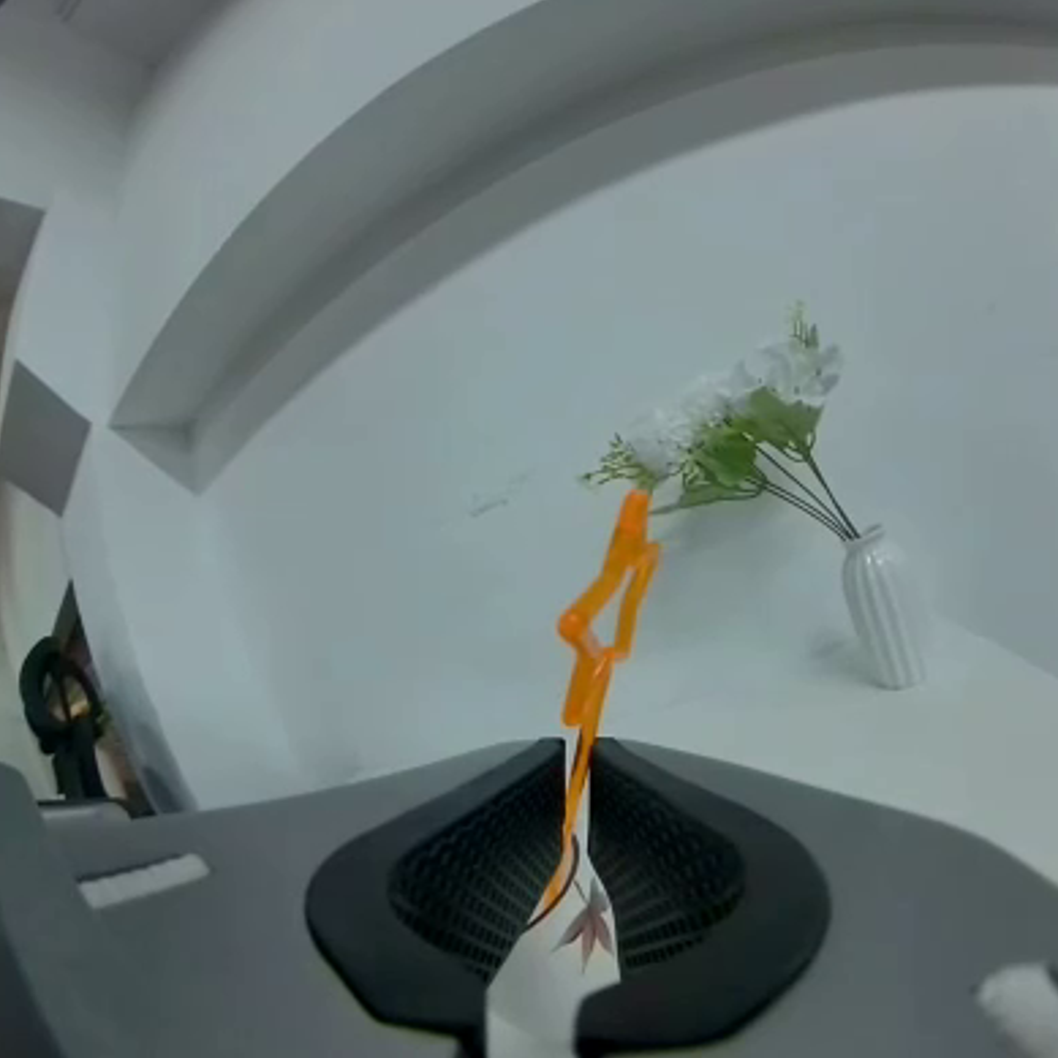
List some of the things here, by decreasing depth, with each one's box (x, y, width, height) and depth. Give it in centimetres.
1. white artificial flower: [623, 411, 73, 70], 27.2 cm
2. white artificial flower: [677, 375, 74, 55], 26.9 cm
3. white ribbed vase: [843, 525, 90, 163], 26.0 cm
4. white artificial flower: [737, 340, 106, 68], 22.4 cm

